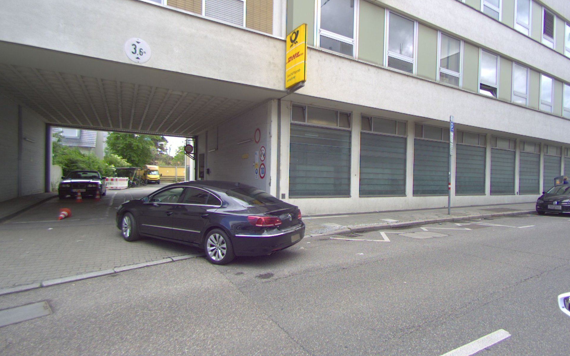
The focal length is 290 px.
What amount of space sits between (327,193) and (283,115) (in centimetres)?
344

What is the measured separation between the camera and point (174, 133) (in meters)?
20.1

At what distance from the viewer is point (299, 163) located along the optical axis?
11169mm

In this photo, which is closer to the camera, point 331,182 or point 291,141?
point 291,141

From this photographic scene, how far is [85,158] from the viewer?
2472 cm

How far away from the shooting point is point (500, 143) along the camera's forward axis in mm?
18019

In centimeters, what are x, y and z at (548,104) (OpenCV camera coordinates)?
(1739, -468, 1926)

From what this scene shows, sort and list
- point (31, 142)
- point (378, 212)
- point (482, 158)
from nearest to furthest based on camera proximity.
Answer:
point (378, 212) → point (31, 142) → point (482, 158)

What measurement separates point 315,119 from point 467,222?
671cm

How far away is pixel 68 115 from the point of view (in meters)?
15.1

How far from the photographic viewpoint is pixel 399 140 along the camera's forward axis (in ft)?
44.9

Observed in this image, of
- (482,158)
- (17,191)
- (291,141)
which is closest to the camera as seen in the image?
(291,141)

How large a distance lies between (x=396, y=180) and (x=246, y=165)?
23.6 feet

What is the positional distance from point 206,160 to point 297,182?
8.80 metres

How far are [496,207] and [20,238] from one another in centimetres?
1821

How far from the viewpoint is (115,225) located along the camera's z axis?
268 inches

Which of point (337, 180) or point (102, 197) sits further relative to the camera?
point (102, 197)

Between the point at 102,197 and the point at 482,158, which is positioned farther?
the point at 482,158

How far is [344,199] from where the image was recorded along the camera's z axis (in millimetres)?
12028

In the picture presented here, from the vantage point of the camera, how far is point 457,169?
1581 cm

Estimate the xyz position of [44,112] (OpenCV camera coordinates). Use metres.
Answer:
(-11.58, -3.04, 14.30)

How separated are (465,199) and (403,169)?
5.31 meters

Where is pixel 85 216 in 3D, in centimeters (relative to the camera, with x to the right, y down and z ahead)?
(-598, 110, 886)
